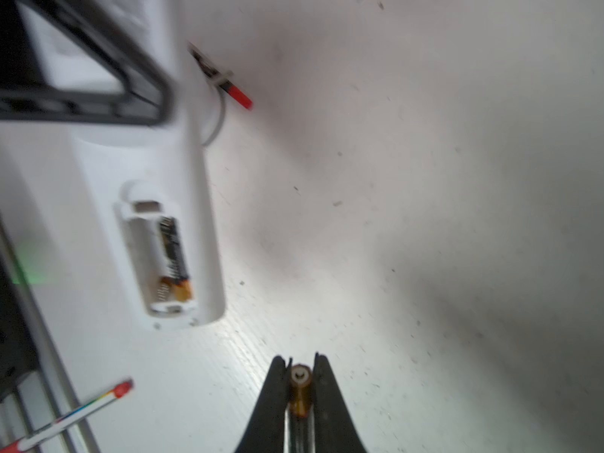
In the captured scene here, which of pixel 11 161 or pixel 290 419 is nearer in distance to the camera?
pixel 290 419

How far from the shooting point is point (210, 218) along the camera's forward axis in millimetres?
125

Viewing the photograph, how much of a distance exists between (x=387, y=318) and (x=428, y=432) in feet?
0.244

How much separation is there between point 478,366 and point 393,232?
0.105m

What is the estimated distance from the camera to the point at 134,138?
99mm

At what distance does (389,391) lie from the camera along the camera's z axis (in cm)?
18.8

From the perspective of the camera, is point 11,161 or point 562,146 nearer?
point 562,146

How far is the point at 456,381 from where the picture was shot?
0.598 ft

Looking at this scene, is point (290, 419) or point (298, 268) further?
point (298, 268)

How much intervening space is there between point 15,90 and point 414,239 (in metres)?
0.226

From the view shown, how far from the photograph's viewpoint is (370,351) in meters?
0.195

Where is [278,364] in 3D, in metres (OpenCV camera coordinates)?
(-0.008, 0.044, 0.087)

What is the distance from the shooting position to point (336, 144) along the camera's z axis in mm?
230

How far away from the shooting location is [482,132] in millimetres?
209

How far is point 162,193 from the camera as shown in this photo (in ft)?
0.360

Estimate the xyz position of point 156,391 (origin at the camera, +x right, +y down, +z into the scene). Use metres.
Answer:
(-0.125, 0.132, 0.219)

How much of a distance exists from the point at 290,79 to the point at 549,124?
0.222 metres

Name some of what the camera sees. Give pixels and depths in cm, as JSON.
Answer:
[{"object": "white remote control", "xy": [158, 161], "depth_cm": 10.4}]
